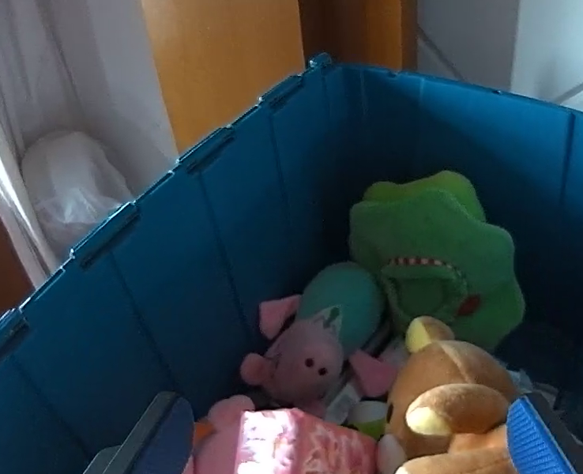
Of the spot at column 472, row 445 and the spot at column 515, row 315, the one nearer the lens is the spot at column 472, row 445.
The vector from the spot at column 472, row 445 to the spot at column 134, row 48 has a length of 1.11 m.
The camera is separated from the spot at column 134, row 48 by 1.06 m.
